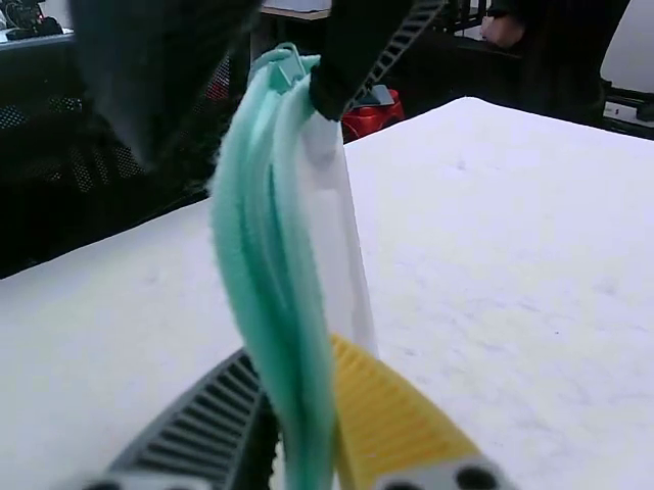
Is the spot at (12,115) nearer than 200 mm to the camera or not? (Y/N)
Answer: N
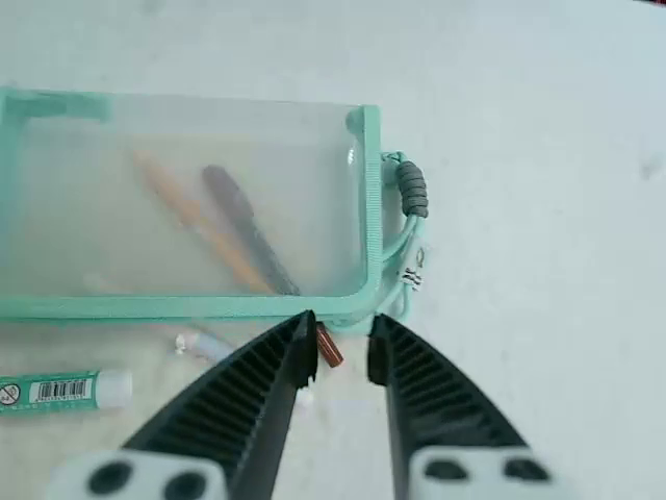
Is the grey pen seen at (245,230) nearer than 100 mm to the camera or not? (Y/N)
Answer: N
